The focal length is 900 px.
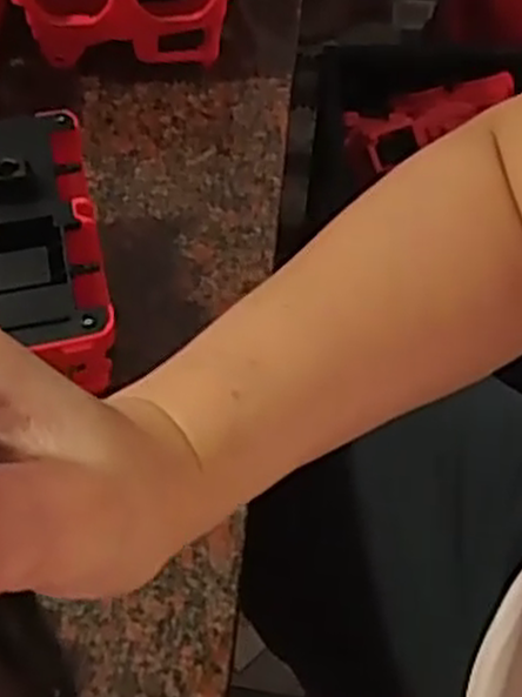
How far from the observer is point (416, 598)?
0.59 meters

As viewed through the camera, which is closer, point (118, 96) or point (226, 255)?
point (226, 255)

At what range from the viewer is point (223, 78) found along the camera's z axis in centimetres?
64.6

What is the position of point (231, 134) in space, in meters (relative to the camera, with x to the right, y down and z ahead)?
(-0.020, -0.147, 0.610)

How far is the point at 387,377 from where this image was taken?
30.2cm

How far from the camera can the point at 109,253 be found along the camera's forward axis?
0.54 m

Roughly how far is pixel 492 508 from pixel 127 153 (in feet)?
1.05

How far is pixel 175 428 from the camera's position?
0.785ft

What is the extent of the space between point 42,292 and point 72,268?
0.070 feet

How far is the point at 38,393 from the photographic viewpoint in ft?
0.64

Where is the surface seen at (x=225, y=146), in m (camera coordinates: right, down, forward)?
(-0.024, -0.137, 0.603)

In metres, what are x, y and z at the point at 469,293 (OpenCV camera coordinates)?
(0.072, -0.020, 0.323)

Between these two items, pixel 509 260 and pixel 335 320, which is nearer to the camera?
pixel 335 320

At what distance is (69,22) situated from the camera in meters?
0.58

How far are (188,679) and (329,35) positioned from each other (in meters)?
1.43

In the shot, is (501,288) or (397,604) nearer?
(501,288)

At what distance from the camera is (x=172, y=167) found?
58.9cm

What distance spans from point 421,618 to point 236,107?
1.160 ft

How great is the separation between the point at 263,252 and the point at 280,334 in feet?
0.93

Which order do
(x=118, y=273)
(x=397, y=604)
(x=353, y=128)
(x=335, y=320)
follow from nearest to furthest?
(x=335, y=320)
(x=118, y=273)
(x=397, y=604)
(x=353, y=128)

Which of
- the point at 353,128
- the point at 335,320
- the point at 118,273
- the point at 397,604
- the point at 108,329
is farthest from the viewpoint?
the point at 353,128

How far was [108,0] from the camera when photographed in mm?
570

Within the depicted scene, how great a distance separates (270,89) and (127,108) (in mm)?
103
